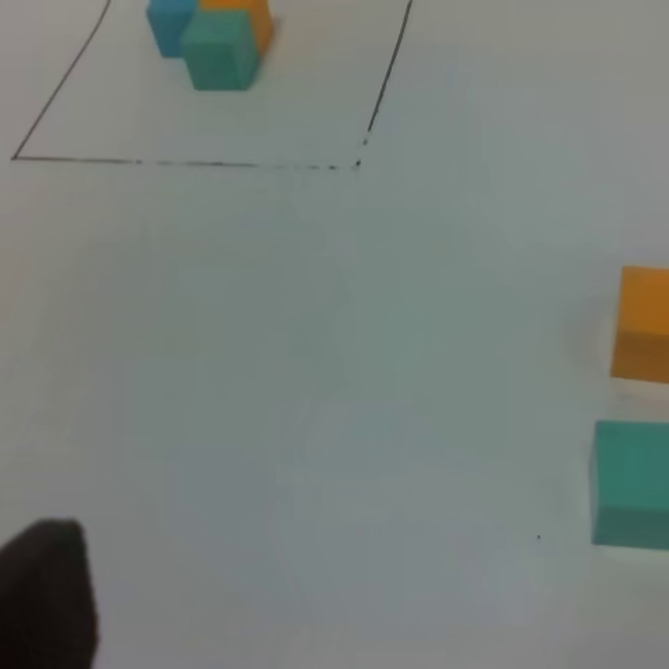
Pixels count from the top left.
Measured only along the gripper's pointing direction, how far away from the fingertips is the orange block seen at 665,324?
0.257 m
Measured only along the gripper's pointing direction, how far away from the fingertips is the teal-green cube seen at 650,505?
0.185 m
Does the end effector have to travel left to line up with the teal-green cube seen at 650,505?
No
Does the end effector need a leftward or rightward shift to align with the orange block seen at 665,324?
Right
